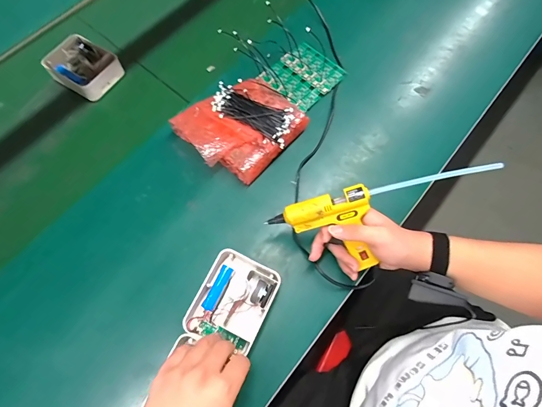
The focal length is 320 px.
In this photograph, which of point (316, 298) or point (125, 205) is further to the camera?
point (125, 205)

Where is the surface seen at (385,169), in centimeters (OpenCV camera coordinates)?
(21.5, -6.4, 60.4)

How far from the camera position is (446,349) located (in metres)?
0.429

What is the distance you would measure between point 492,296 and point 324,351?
384 mm

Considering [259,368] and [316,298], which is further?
[316,298]

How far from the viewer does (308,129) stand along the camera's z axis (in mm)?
607

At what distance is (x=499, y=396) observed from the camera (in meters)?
0.291

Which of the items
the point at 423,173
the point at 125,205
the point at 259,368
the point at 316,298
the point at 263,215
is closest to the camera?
the point at 259,368

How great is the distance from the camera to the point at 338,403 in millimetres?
558

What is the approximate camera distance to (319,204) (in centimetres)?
43.9

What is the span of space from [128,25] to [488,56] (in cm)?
93.1

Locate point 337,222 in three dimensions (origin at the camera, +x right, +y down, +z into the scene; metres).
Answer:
(0.094, 0.026, 0.453)

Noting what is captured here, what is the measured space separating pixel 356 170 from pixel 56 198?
21.72 inches

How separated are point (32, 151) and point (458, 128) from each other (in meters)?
0.896

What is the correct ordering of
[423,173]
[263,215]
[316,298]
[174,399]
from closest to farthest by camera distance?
[174,399], [316,298], [263,215], [423,173]

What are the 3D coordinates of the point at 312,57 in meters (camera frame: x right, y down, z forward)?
(0.084, -0.296, 0.649)

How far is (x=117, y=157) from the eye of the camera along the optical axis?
1.984ft

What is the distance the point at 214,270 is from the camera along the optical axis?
18.43 inches

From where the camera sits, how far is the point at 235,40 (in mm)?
599

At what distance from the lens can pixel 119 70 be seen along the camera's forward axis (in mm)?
640

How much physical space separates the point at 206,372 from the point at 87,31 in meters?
0.751

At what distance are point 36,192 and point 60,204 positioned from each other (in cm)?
4.8

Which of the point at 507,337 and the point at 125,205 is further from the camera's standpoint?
the point at 125,205
